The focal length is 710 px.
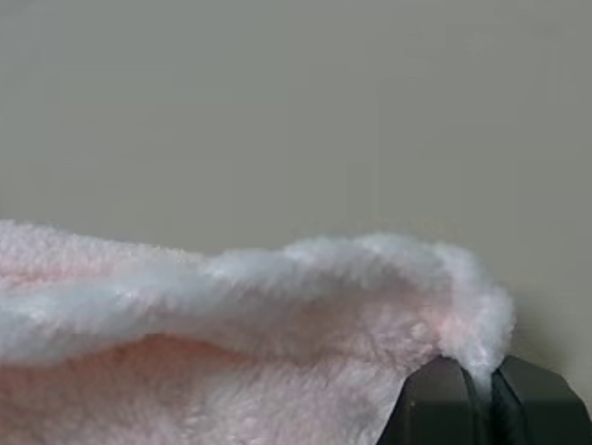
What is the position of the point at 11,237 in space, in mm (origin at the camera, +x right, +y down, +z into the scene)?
(-39, 2, 103)

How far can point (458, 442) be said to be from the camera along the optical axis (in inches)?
2.60

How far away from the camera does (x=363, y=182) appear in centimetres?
11.6

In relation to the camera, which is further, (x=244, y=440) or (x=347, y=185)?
(x=347, y=185)

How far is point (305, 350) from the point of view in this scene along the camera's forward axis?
0.089m

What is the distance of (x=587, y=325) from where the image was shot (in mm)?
99

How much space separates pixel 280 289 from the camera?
0.288 ft

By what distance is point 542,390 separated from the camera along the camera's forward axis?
2.86 inches

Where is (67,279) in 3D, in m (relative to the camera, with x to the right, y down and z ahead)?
(-0.029, 0.008, 0.096)

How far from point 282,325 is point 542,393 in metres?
0.033

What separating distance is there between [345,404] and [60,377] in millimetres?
35

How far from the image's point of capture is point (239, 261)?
0.089 m

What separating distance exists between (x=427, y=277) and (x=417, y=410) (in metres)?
0.024

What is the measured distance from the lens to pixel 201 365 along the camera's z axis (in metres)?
0.088

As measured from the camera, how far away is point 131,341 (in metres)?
0.088

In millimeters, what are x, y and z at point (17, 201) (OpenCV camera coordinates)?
(-47, -3, 128)

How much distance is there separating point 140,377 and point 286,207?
3.8 cm

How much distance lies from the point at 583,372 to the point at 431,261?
2.9cm

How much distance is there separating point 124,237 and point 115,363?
32 mm
